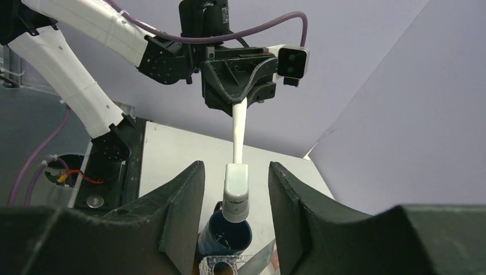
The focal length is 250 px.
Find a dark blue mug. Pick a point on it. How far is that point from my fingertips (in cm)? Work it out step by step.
Where the fingertips would meet: at (236, 167), depth ≈ 14.9 cm
Dark blue mug: at (225, 236), depth ≈ 53.0 cm
Ahead = object depth - fingertip depth = 53.0 - 14.9 = 38.1 cm
Right of the fingertips ≈ -3.0 cm
Down from the fingertips ≈ 19.3 cm
Total distance = √(ahead² + right² + down²) = √(38.1² + (-3.0)² + 19.3²) = 42.8 cm
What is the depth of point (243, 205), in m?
0.130
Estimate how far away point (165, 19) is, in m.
0.644
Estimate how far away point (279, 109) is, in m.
0.925
